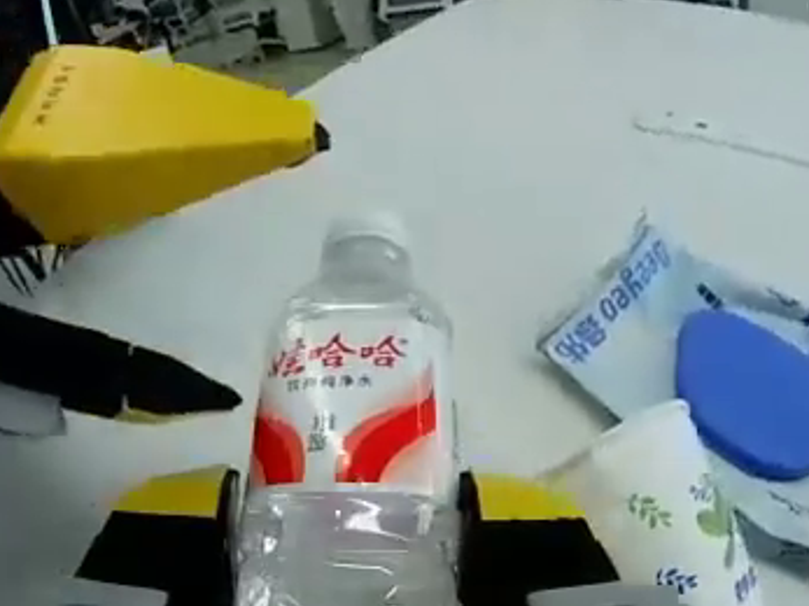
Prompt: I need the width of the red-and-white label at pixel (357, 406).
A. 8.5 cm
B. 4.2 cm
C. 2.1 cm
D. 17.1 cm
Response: B

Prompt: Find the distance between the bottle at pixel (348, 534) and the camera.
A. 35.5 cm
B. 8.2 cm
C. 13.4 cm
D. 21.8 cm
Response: B

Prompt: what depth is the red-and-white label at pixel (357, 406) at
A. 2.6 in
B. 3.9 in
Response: B

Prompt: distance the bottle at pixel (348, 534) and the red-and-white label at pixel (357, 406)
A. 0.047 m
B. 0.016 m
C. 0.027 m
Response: C

